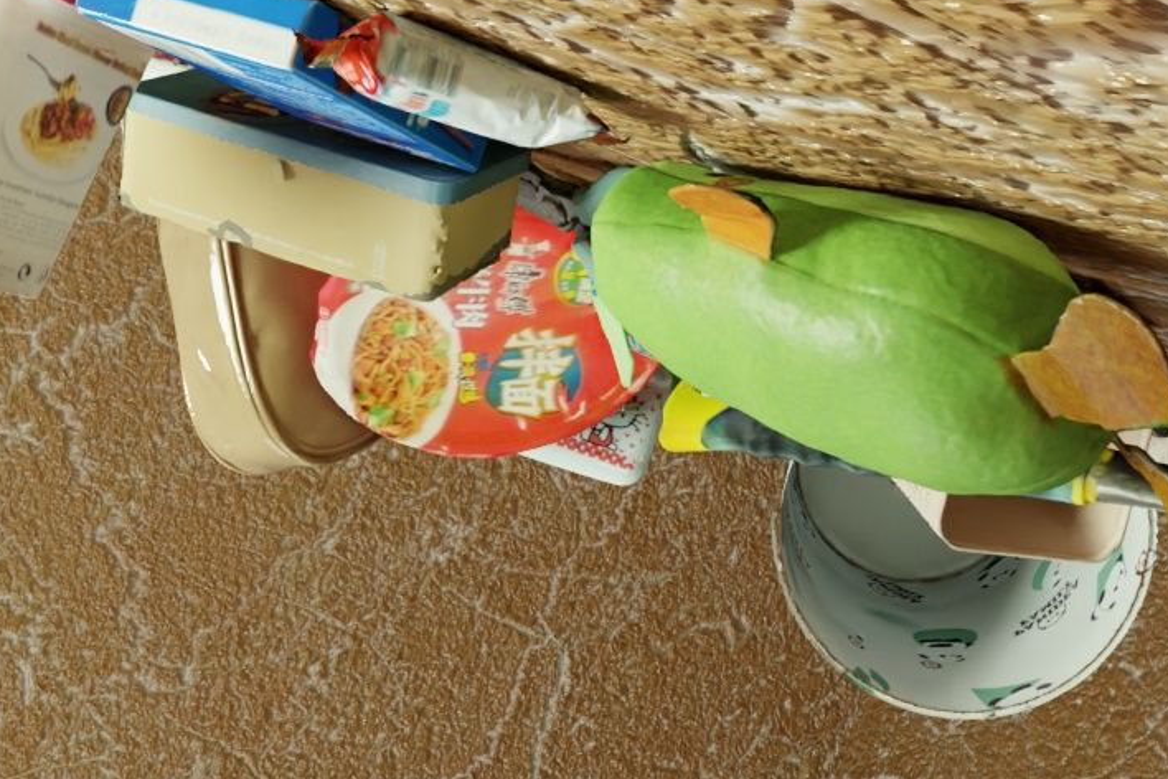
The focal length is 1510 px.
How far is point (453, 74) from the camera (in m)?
0.453
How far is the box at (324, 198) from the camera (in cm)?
66.6
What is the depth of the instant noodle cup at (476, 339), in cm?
82.4
